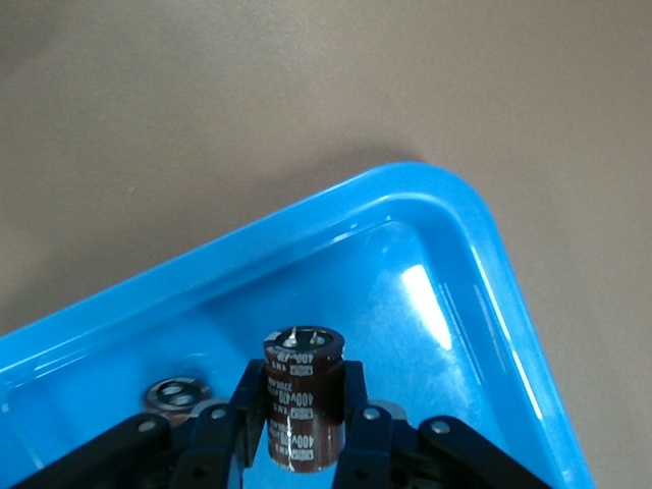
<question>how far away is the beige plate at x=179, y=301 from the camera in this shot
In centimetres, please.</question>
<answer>I don't see the beige plate anywhere in the frame.</answer>
<question>What distance is the tray floor at x=428, y=305 from the camera at? In centimetres, please.</question>
<answer>Close to 18.2 cm.</answer>
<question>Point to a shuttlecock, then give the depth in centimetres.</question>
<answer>I can't tell, because I don't see any shuttlecock.</answer>
<question>Can you tell how far the dark brown electrolytic capacitor at x=302, y=392 is from the camera? In centimetres, please.</question>
<answer>Depth: 13.7 cm.</answer>
